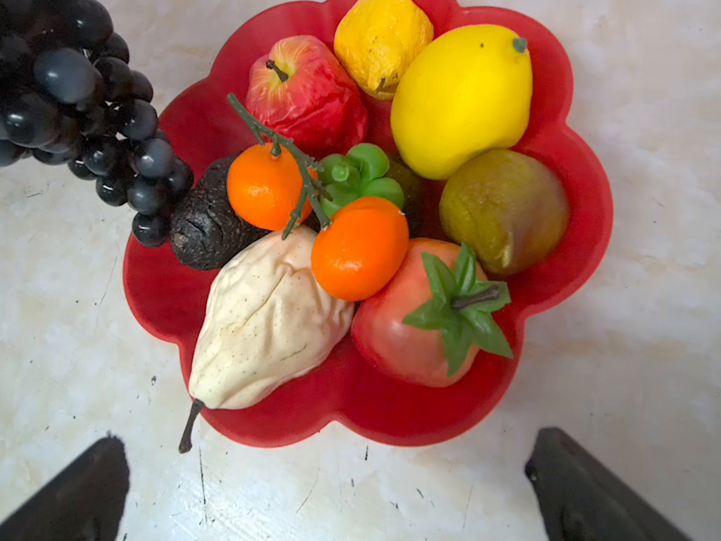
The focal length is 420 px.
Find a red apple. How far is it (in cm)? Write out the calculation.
Pixel: (301, 99)
Edge pixels: (260, 57), (363, 137)
Size in the image = √((363 − 260)² + (137 − 57)²) = 130 px
Real size ≈ 7.3 cm
Depth = focal length × real size / size in the image = 420 × 7.3 / 130 = 23.6 cm
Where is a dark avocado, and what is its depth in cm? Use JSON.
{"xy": [209, 231], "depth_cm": 21.5}
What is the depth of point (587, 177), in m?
0.186
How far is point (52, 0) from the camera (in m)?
0.160
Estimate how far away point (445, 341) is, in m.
0.161
